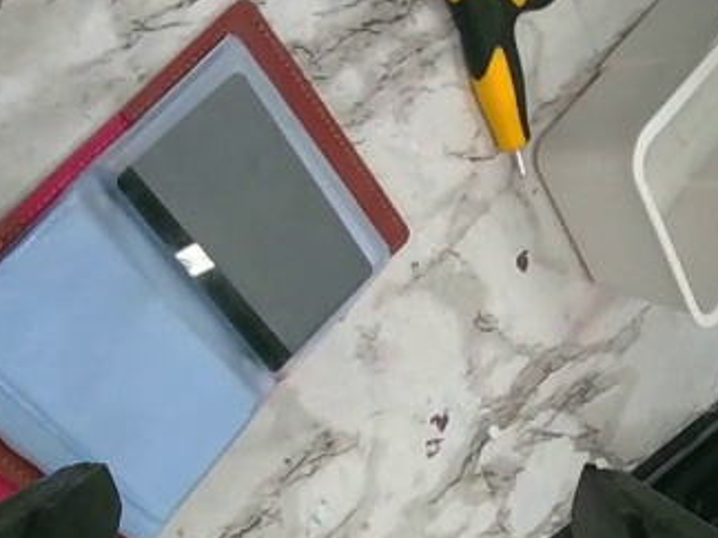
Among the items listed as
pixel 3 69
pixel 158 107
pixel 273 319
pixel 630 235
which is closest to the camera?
pixel 3 69

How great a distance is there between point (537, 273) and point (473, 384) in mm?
58

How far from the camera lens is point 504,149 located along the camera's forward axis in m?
0.36

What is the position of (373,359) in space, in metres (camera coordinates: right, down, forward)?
(0.006, 0.036, 0.337)

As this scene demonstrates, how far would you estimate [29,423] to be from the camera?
249 millimetres

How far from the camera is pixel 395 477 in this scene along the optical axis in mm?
351

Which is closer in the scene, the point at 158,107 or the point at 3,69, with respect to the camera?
the point at 3,69

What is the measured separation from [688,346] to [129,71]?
0.33 meters

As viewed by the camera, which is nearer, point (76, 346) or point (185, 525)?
point (76, 346)

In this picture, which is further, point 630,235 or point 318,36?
point 630,235

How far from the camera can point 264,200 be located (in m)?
0.29

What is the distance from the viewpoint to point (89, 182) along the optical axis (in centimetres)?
26.0

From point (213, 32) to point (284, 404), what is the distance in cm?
12.8

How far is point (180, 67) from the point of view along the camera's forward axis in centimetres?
27.9

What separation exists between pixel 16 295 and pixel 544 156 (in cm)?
22.1

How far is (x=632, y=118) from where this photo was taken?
33.2 cm

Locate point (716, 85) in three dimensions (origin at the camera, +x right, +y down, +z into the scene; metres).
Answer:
(0.179, -0.091, 0.442)

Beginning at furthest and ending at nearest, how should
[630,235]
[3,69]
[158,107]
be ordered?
[630,235] → [158,107] → [3,69]

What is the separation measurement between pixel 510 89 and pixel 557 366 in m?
0.13

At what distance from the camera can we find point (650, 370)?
44.6 centimetres

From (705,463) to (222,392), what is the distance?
1.029ft

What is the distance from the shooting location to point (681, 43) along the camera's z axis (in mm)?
359

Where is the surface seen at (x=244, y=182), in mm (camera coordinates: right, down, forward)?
(-36, -27, 283)
